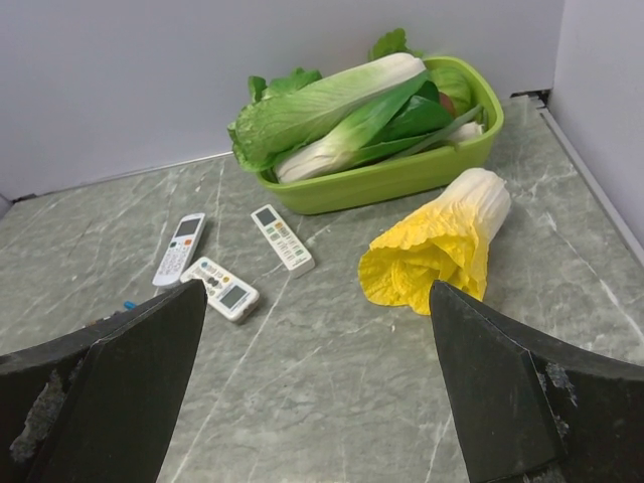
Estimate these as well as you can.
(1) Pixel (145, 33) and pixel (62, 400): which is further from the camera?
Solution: pixel (145, 33)
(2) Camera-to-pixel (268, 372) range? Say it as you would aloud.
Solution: forty-four centimetres
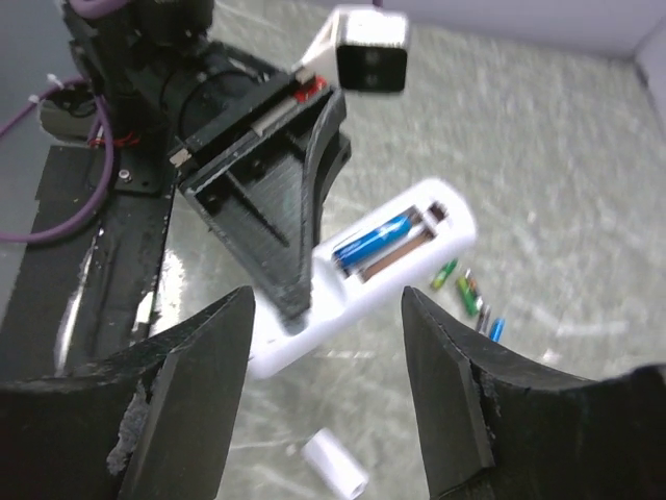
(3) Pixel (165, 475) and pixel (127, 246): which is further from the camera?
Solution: pixel (127, 246)
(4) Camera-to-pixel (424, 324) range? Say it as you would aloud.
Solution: eleven centimetres
